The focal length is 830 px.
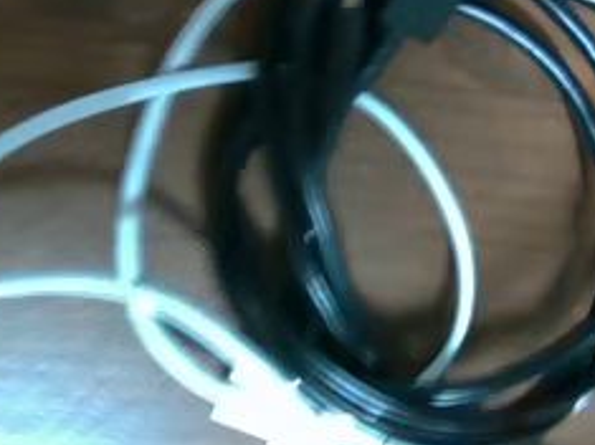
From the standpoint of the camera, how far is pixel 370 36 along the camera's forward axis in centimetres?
14.2

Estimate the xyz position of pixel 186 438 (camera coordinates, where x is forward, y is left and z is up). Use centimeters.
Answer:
(16.1, 2.1, -4.2)

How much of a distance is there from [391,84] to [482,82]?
2.1 cm

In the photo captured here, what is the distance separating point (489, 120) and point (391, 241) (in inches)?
1.30

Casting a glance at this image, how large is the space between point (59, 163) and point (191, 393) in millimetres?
50

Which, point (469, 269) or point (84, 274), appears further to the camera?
point (469, 269)

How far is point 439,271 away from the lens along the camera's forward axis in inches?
6.83

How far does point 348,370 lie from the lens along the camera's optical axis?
15.2 cm

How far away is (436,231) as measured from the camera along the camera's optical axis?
0.171m

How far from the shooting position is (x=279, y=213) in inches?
6.25

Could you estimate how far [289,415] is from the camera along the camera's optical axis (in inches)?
6.24

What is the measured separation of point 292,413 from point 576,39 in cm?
9.6

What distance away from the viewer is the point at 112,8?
0.143m

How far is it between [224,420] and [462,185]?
0.068 m

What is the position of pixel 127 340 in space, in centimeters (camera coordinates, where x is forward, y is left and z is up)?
(15.4, 3.1, -2.2)

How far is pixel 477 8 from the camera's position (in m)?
0.157

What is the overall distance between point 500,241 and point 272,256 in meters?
0.053

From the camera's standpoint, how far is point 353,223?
0.541 feet

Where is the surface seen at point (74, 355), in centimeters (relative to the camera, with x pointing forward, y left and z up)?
(15.1, 4.0, -2.4)
